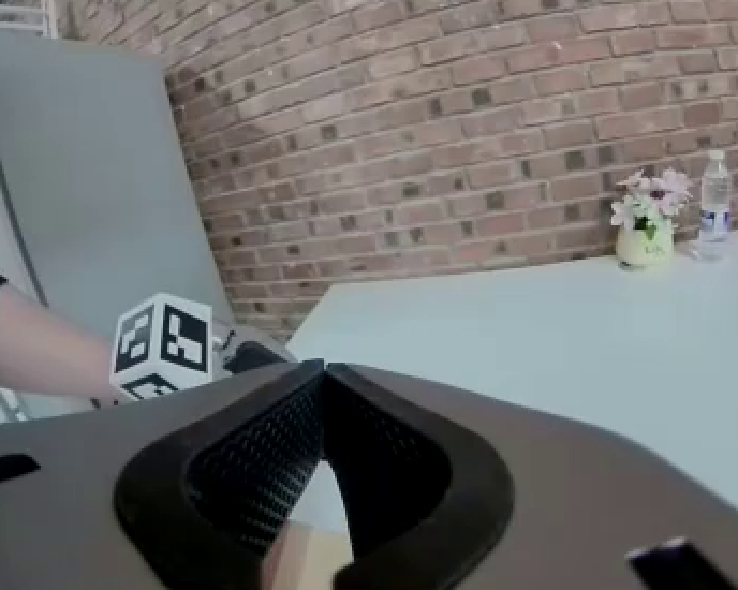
> From the camera, how far is the spot at pixel (x=245, y=89)? Don't use digits.
Six hundred seventy millimetres.
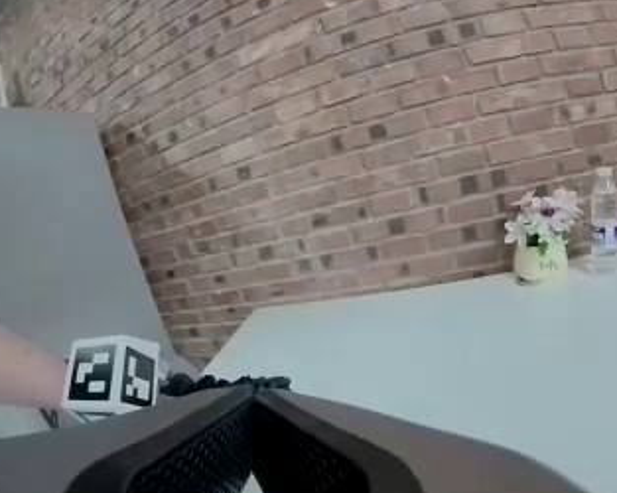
> From the camera, how far is the brick wall at (x=412, y=28)? Don't use digits.
Five hundred ninety-eight millimetres.
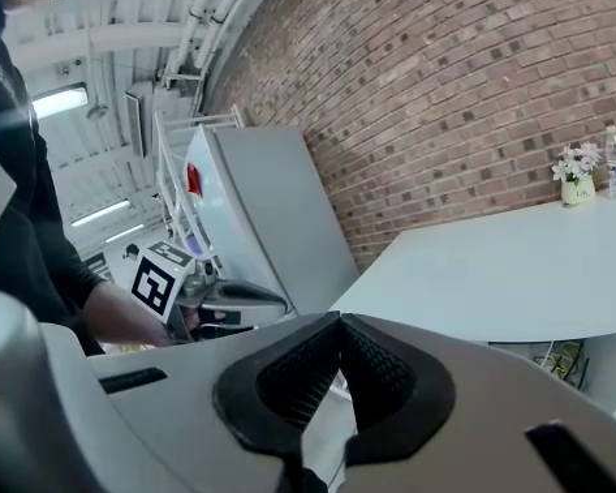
> From the camera, how far is the spot at pixel (x=254, y=351)? Don't use digits.
Seventy-five millimetres.
